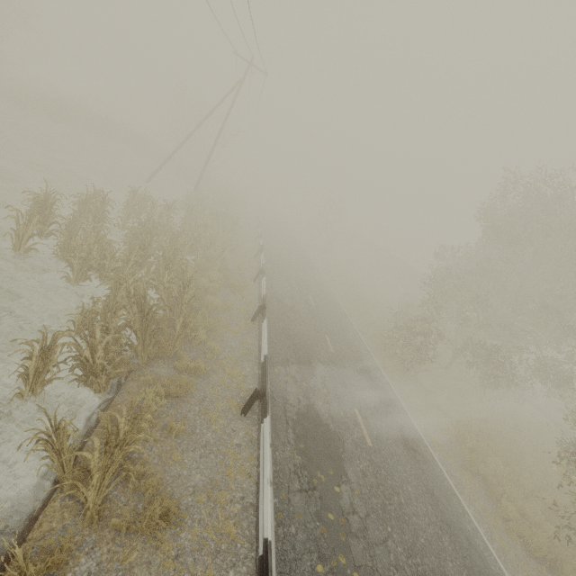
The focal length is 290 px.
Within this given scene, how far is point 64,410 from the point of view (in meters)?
5.95

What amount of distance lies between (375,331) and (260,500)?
17.1 metres

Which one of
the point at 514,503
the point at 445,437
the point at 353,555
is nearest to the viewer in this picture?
the point at 353,555

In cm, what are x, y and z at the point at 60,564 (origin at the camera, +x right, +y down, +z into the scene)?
(-291, 355, 369)

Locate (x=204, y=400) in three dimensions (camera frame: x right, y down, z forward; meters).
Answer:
(-2.15, 2.90, 7.45)

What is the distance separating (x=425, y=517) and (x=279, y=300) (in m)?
10.8

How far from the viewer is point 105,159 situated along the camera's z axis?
80.0 ft

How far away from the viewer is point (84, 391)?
6465mm

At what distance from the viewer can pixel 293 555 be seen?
522 centimetres

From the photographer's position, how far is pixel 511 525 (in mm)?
9688

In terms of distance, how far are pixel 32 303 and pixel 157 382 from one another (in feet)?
13.8

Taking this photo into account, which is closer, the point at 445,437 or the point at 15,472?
the point at 15,472

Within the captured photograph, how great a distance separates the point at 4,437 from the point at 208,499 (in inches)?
149

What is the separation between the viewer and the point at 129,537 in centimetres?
438

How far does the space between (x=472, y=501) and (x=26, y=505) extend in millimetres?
12430

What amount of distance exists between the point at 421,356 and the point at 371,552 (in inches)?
497

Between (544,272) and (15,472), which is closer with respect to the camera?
(15,472)

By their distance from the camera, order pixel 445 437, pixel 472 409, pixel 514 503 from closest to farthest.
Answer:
1. pixel 514 503
2. pixel 445 437
3. pixel 472 409

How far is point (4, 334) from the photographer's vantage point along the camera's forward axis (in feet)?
21.9

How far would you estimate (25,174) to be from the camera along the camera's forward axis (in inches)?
558

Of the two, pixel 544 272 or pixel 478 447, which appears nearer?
pixel 478 447
